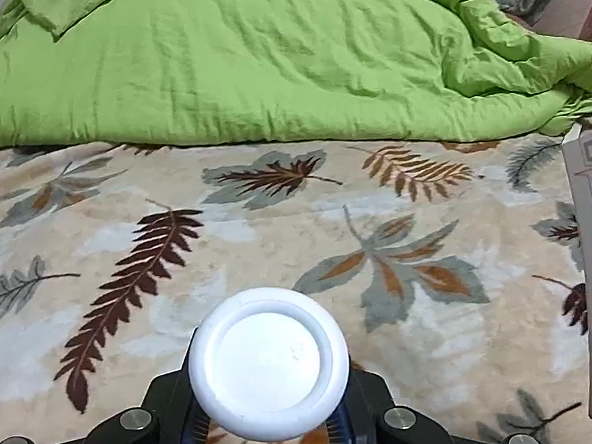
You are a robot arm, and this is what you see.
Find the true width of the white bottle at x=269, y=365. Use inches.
1.2 inches.
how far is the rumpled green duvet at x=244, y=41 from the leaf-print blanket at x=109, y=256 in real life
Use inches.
16.2 inches.
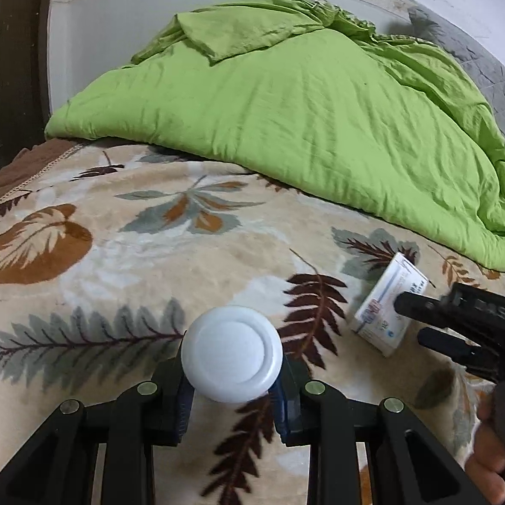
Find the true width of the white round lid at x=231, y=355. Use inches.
1.2 inches.
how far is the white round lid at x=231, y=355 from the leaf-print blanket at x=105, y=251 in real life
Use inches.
7.9 inches.
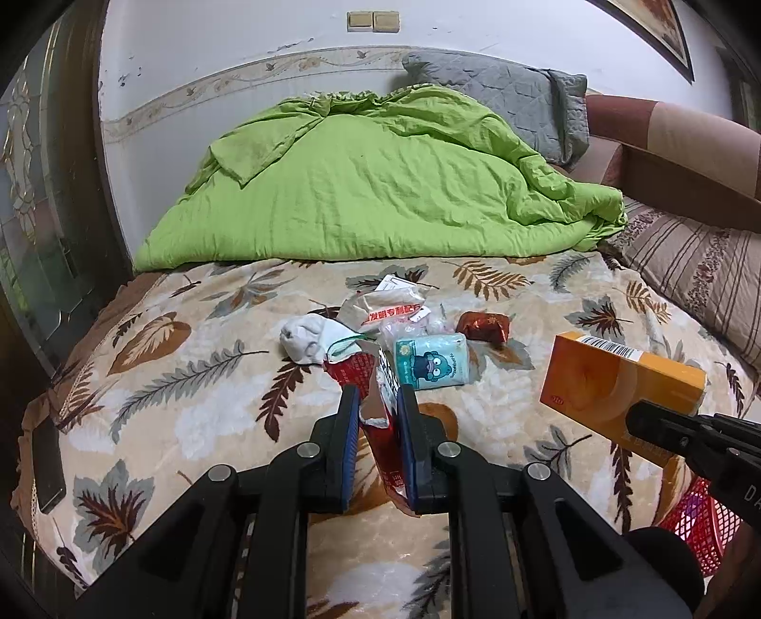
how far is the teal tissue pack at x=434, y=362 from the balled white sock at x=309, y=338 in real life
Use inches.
5.6 inches.
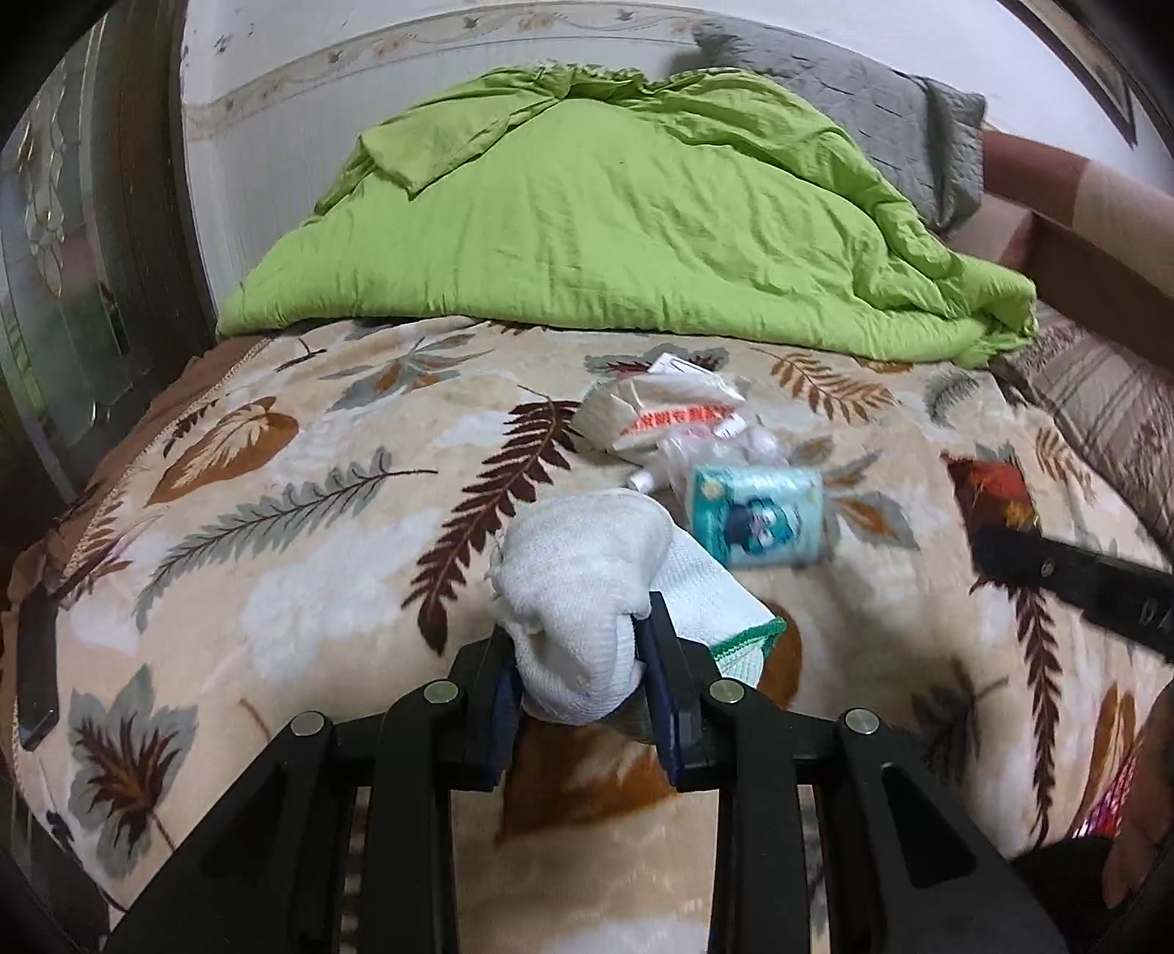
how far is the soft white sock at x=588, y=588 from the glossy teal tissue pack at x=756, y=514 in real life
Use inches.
6.5 inches.
